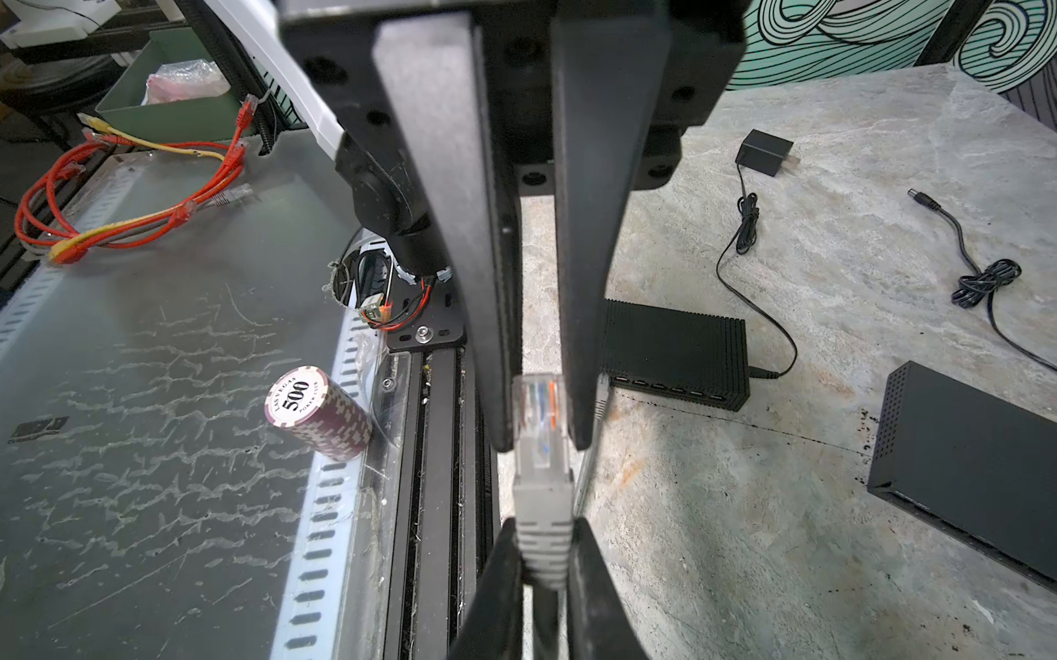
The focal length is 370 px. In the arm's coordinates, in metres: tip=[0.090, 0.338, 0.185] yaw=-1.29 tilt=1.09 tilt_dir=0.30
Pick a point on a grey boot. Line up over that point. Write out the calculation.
Grey boot: at (543, 515)
Where the gripper would land: (539, 536)
Gap right in the image ≈ 0.001 m
Gap up in the image ≈ 0.001 m
Image right, in the arm's axes = (cos(yaw), sin(yaw)) = (cos(-1.29), sin(-1.29)) = (0.277, -0.961)
Image up, in the arm's axes = (-sin(yaw), cos(yaw)) = (0.961, 0.277)
Move = gap right * image right + gap up * image up = 0.001 * (0.277, -0.961) + 0.001 * (0.961, 0.277) = (0.001, -0.001) m
Target = tip + move = (0.090, 0.338) + (0.001, -0.001) = (0.091, 0.337) m
Distance to move = sqrt(0.001^2 + (-0.001)^2) = 0.001 m
Lined up to begin with (within 0.02 m)? 0.001 < 0.02, so yes
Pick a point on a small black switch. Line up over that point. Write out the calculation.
Small black switch: at (675, 348)
Where the gripper would land: (539, 536)
Gap right in the image ≈ 0.101 m
Gap up in the image ≈ 0.144 m
Image right, in the arm's axes = (cos(yaw), sin(yaw)) = (cos(-1.29), sin(-1.29)) = (0.277, -0.961)
Image up, in the arm's axes = (-sin(yaw), cos(yaw)) = (0.961, 0.277)
Move = gap right * image right + gap up * image up = 0.101 * (0.277, -0.961) + 0.144 * (0.961, 0.277) = (0.166, -0.057) m
Target = tip + move = (0.090, 0.338) + (0.166, -0.057) = (0.256, 0.281) m
Distance to move = sqrt(0.166^2 + (-0.057)^2) = 0.176 m
Lined up to begin with (within 0.02 m)? 0.176 >= 0.02, so no
